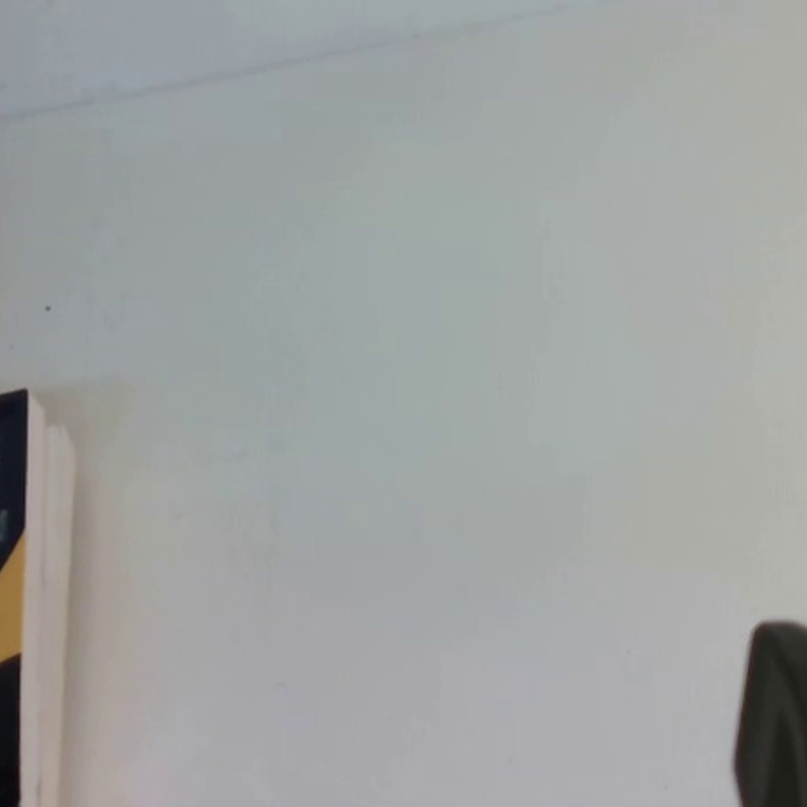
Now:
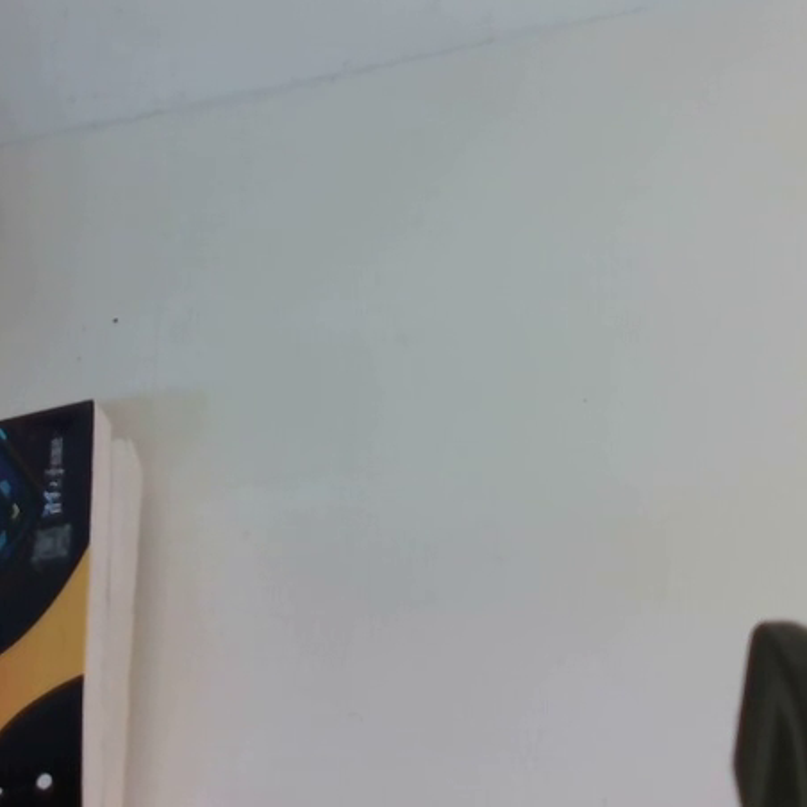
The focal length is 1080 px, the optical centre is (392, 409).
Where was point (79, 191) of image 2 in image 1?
[10, 179]
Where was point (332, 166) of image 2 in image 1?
[260, 158]
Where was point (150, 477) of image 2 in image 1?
[84, 463]
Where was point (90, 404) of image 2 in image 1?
[23, 393]
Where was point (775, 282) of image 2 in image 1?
[674, 277]
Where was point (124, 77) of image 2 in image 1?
[53, 66]
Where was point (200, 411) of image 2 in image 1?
[132, 398]
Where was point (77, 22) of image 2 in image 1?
[7, 12]
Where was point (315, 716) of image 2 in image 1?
[242, 688]
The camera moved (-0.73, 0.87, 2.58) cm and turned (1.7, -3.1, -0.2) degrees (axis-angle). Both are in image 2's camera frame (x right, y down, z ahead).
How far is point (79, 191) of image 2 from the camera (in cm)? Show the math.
Match in image 1: (10, 179)
Lens distortion: small
Corrected for the turn = (10, 179) rotated by (-1.7, 3.1, 0.2) degrees = (77, 215)
Disparity in y = 215 - 191 = 24 px
Pixels from centre = 215 - 409 = -194 px
Depth = (focal length × move down - pixels from centre × move ahead) / disparity = (1080 × 0.87 - (-194) × 2.58) / 24 = (939.6 - (-500.52)) / 24 = 1440.12 / 24 = 60.0 cm
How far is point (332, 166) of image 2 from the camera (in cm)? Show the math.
Match in image 1: (260, 158)
Lens distortion: small
Corrected for the turn = (260, 158) rotated by (-1.7, 3.1, 0.2) degrees = (320, 192)
Disparity in y = 192 - 166 = 26 px
Pixels from centre = 192 - 409 = -217 px
Depth = (focal length × move down - pixels from centre × move ahead) / disparity = (1080 × 0.87 - (-217) × 2.58) / 26 = (939.6 - (-559.86)) / 26 = 1499.46 / 26 = 57.7 cm
